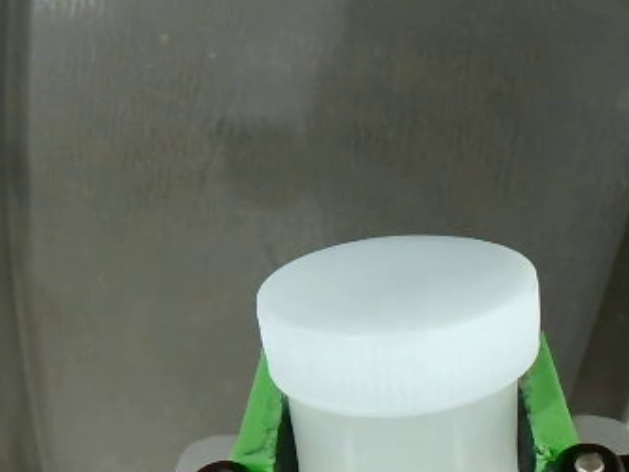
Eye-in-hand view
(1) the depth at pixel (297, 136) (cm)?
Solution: 24.4 cm
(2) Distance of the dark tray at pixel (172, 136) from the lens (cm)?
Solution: 25.3 cm
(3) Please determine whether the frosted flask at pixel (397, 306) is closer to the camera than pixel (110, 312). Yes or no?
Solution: yes
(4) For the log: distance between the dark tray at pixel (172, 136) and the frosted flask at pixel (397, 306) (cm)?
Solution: 15.7 cm
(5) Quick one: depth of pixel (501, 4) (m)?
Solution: 0.212 m
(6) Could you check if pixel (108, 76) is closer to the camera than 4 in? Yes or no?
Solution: no
